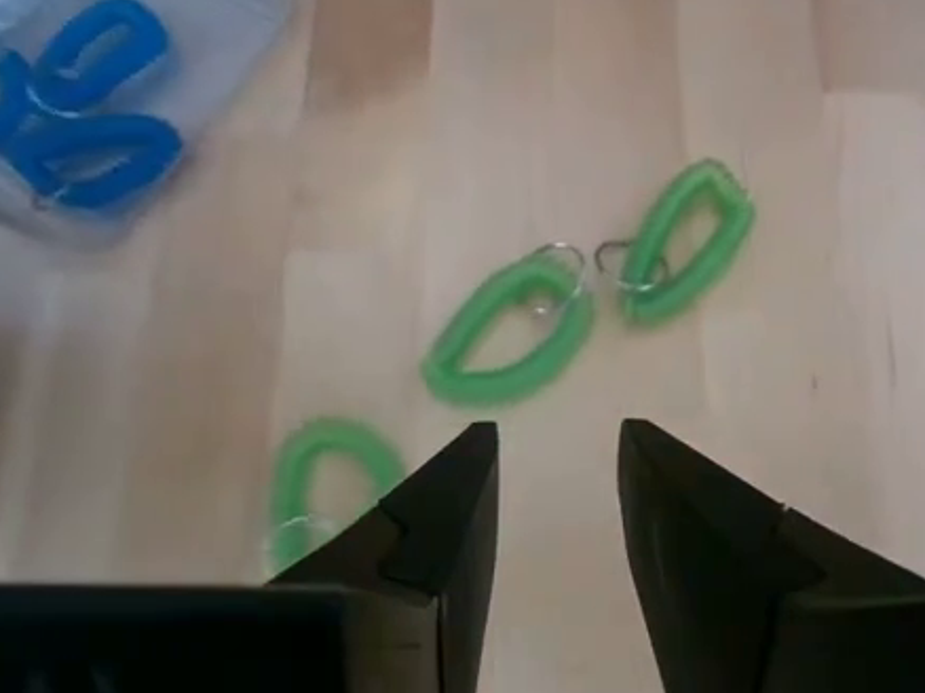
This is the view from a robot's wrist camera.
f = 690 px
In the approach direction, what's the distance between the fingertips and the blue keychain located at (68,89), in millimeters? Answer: 180 mm
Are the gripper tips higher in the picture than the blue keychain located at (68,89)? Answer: no
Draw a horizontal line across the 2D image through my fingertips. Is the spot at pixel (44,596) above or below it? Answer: below
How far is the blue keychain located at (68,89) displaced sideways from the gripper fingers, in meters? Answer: 0.177 m left
